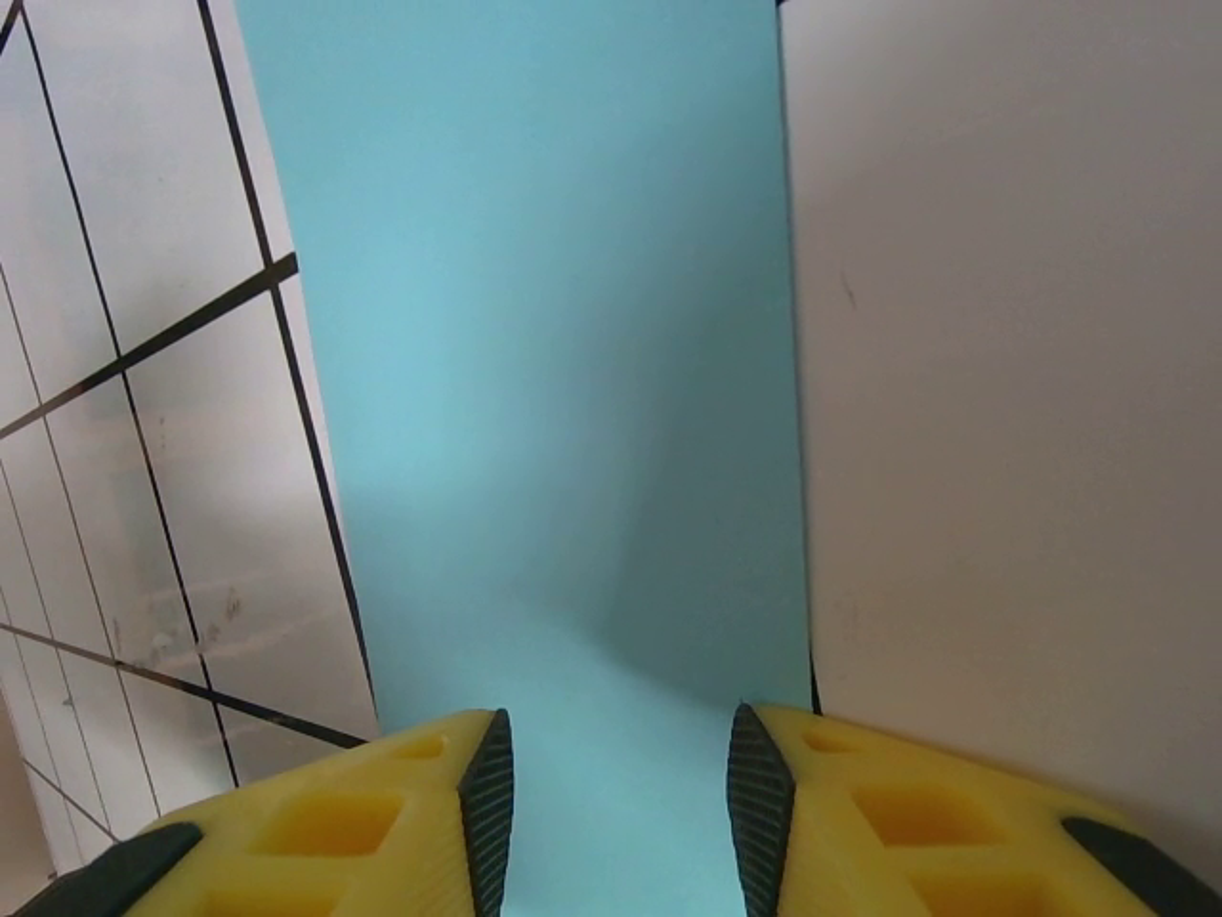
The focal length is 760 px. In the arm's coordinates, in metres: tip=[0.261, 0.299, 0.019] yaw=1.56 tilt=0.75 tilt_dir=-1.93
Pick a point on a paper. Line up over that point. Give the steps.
Paper: pixel (535, 344)
Where the gripper would land: (675, 711)
Error right in the image ≈ -0.023 m
Error up in the image ≈ 0.048 m
Image right, in the arm's axes = (cos(yaw), sin(yaw)) = (cos(1.56), sin(1.56)) = (0.011, 1.000)
Image up, in the arm's axes = (-sin(yaw), cos(yaw)) = (-1.000, 0.011)
Move = error right × image right + error up × image up = -0.023 × (0.011, 1.000) + 0.048 × (-1.000, 0.011) = (-0.048, -0.022) m
Target = tip + move = (0.261, 0.299) + (-0.048, -0.022) = (0.213, 0.277) m
Distance to move = √((-0.048)² + (-0.022)²) = 0.053 m
Lined up before the move (within 0.02 m)? 0.053 ≥ 0.02, so no
